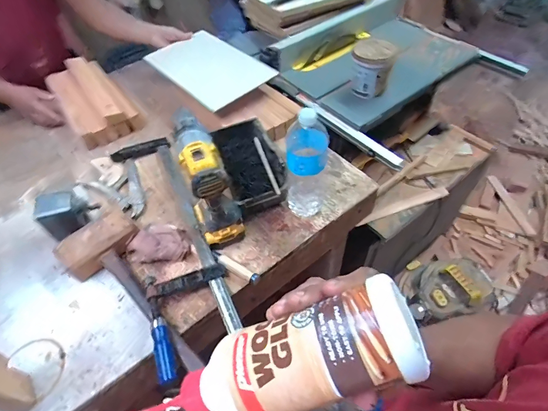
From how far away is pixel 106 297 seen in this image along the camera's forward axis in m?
0.654

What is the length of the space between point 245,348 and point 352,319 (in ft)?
0.258

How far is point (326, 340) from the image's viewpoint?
8.16 inches

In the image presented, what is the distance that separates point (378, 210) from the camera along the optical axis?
42.71 inches

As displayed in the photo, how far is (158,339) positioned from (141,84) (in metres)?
0.771

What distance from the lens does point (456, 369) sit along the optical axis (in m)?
0.383

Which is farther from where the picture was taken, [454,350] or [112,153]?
[112,153]

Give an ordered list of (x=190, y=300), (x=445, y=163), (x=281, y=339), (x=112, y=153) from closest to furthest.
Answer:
1. (x=281, y=339)
2. (x=190, y=300)
3. (x=112, y=153)
4. (x=445, y=163)

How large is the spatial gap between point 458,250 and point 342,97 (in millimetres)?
1081

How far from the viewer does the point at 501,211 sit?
1672mm

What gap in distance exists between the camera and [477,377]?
0.373 metres

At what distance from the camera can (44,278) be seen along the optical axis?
2.219 ft

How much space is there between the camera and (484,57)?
1073mm

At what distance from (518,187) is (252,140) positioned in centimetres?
170.1

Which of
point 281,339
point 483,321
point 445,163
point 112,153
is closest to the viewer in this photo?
point 281,339

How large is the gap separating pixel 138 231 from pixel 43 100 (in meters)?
0.605

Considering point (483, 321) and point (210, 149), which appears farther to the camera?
point (210, 149)

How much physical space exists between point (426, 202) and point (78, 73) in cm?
121.0

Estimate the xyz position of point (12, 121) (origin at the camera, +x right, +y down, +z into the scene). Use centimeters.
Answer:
(-79.4, -25.5, 101.4)

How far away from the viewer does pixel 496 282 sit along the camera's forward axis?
1.466 meters

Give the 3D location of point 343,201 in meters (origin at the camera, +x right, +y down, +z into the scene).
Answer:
(0.158, -0.009, 0.764)

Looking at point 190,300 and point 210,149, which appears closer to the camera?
point 210,149

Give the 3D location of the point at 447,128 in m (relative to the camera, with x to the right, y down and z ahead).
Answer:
(0.661, -0.293, 1.274)
